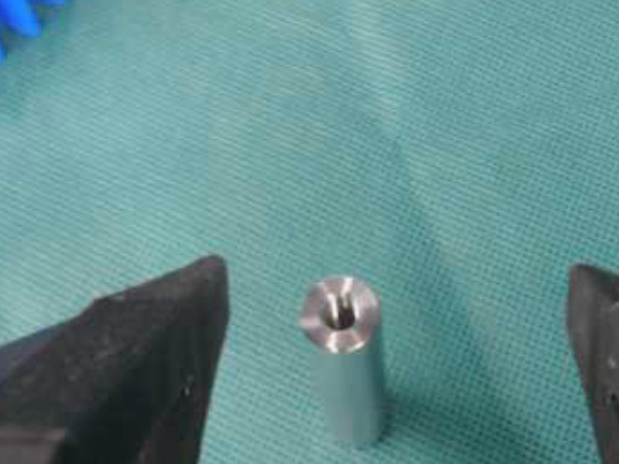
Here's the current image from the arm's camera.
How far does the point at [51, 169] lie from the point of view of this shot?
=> 0.236 metres
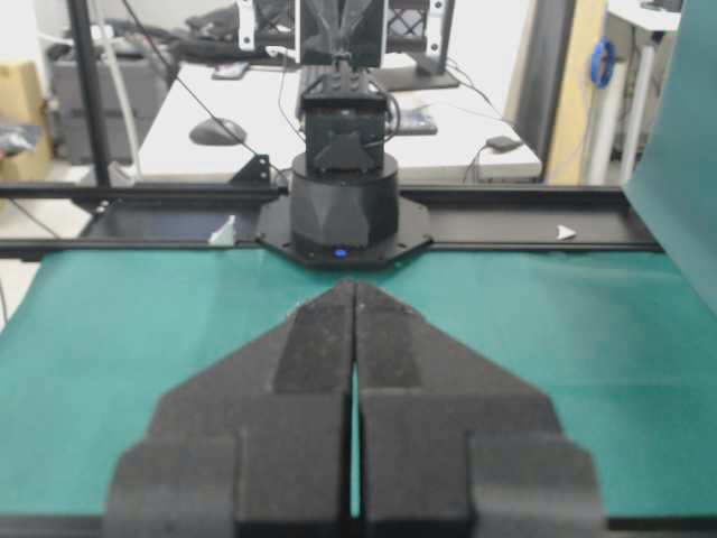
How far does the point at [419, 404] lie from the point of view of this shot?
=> 0.094 metres
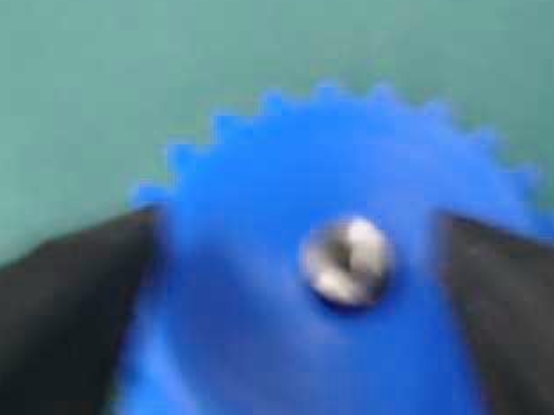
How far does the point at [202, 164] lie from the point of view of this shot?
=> 0.176 metres
